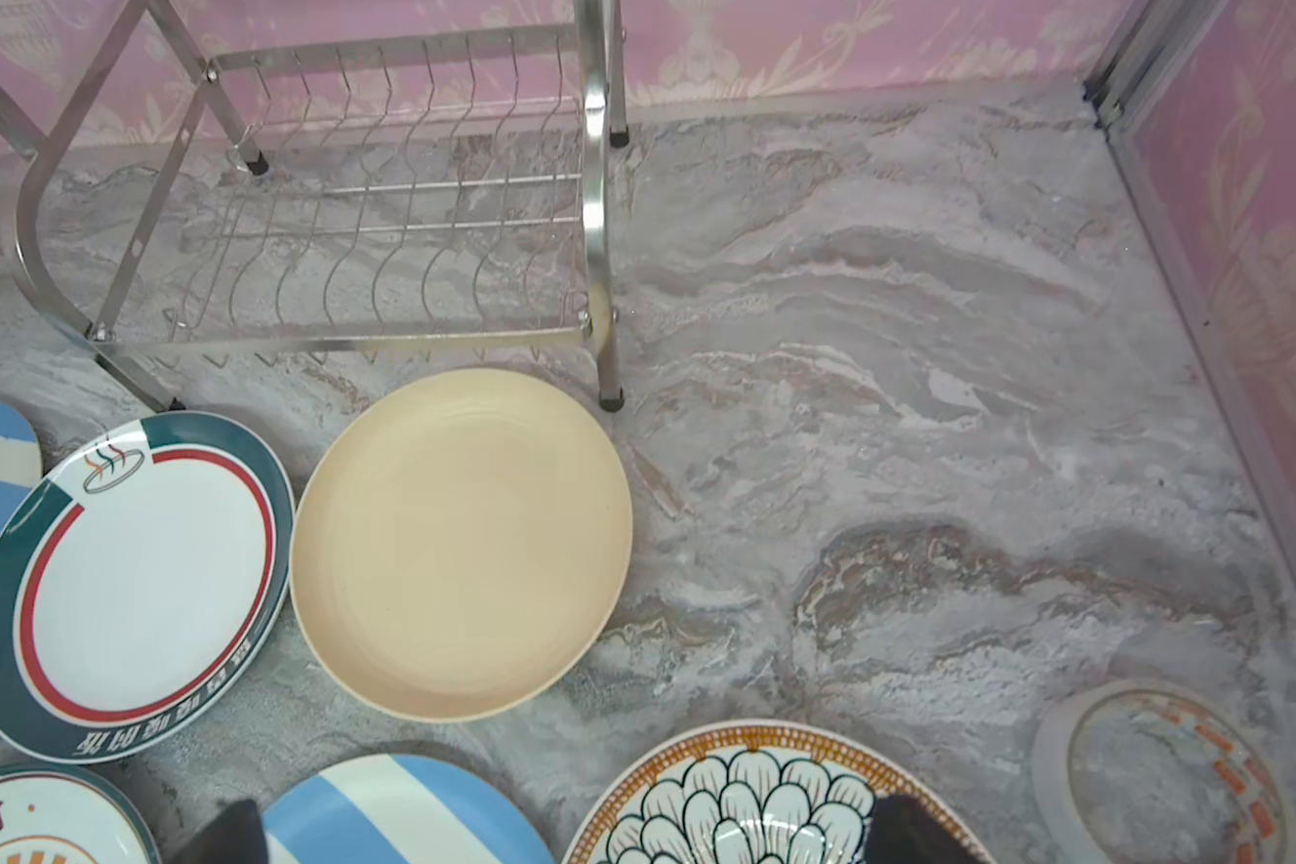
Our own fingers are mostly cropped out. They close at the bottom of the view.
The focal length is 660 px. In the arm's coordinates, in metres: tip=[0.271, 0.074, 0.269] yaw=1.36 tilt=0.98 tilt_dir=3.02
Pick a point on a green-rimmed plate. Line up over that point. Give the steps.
Green-rimmed plate: pixel (132, 586)
Going straight down, the gripper lands at: (620, 844)
Error right in the image ≈ -0.304 m
Error up in the image ≈ 0.135 m
Image right, in the arm's axes = (cos(yaw), sin(yaw)) = (cos(1.36), sin(1.36)) = (0.209, 0.978)
Image up, in the arm's axes = (-sin(yaw), cos(yaw)) = (-0.978, 0.209)
Move = error right · image right + error up · image up = -0.304 · (0.209, 0.978) + 0.135 · (-0.978, 0.209) = (-0.196, -0.269) m
Goal = tip + move = (0.271, 0.074) + (-0.196, -0.269) = (0.075, -0.195) m
Distance to move = √((-0.196)² + (-0.269)²) = 0.333 m
Lined up before moving (within 0.02 m)? 0.333 ≥ 0.02, so no
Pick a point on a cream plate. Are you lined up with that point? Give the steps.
Cream plate: pixel (464, 513)
Going straight down, the gripper lands at: (620, 844)
Error right in the image ≈ -0.091 m
Error up in the image ≈ 0.170 m
Image right, in the arm's axes = (cos(yaw), sin(yaw)) = (cos(1.36), sin(1.36)) = (0.209, 0.978)
Image up, in the arm's axes = (-sin(yaw), cos(yaw)) = (-0.978, 0.209)
Move = error right · image right + error up · image up = -0.091 · (0.209, 0.978) + 0.170 · (-0.978, 0.209) = (-0.185, -0.053) m
Goal = tip + move = (0.271, 0.074) + (-0.185, -0.053) = (0.086, 0.021) m
Distance to move = √((-0.185)² + (-0.053)²) = 0.192 m
Lined up (within 0.02 m)? 0.192 ≥ 0.02, so no
